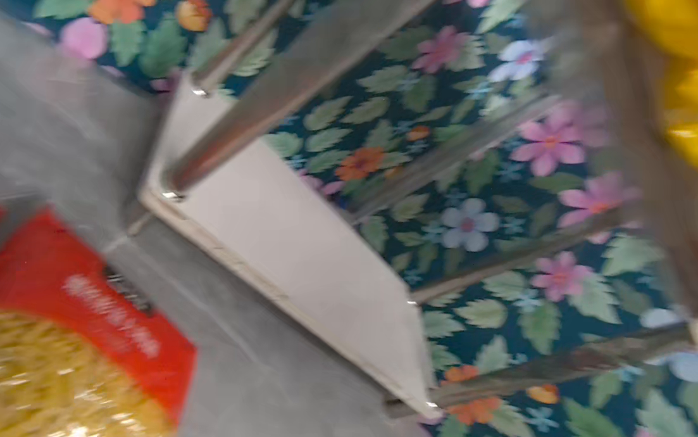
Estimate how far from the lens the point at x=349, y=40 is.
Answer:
About 272 millimetres.
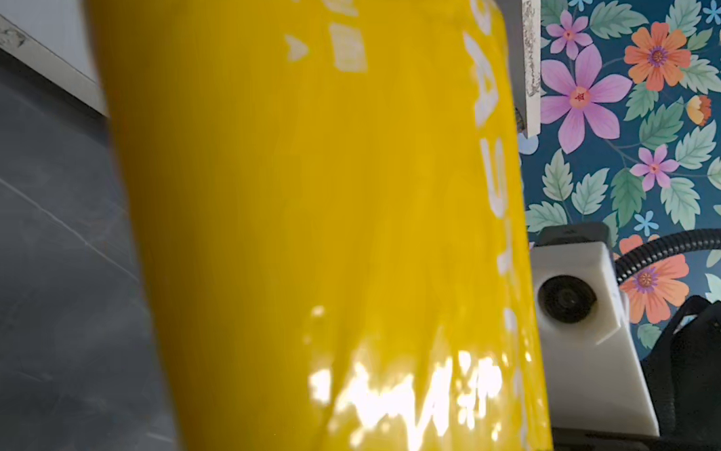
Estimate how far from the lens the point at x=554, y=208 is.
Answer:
About 624 millimetres.
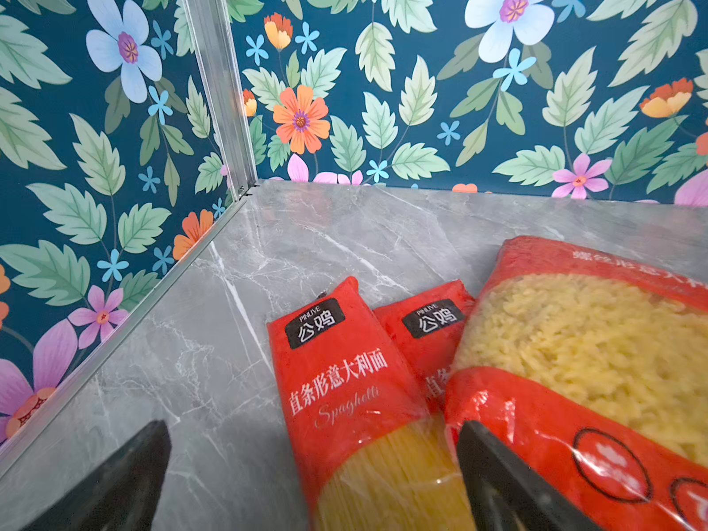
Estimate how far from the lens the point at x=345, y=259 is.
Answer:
About 309 millimetres.
